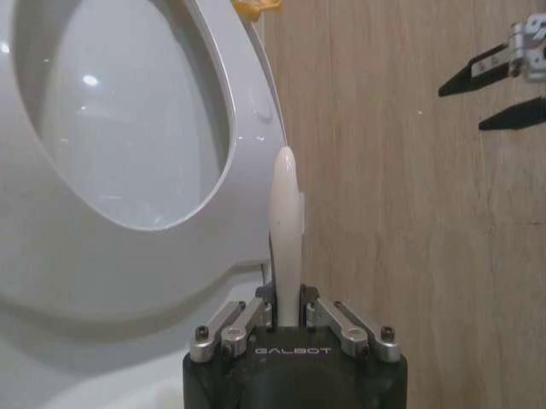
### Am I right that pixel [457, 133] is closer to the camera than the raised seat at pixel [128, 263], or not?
No.

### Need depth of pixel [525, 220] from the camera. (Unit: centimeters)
42.5 centimeters.

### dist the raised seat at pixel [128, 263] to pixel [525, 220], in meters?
0.551 meters.

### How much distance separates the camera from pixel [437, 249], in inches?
20.3 inches.

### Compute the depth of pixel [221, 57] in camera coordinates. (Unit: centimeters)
36.7 centimeters.

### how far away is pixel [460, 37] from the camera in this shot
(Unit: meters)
0.505 meters.

